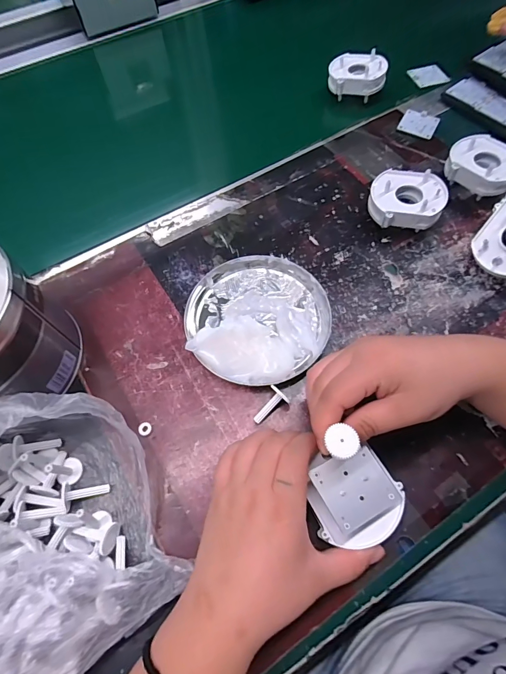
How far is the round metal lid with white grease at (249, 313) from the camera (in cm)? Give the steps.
Endpoints: (183, 320), (332, 320)
Actual size ≈ 13.4 cm
Apparent size = 332 - 183 = 149 px
Focal length ≈ 360 px
Distance from the camera = focal length × actual size / apparent size = 360 × 13.4 / 149 = 32.4 cm
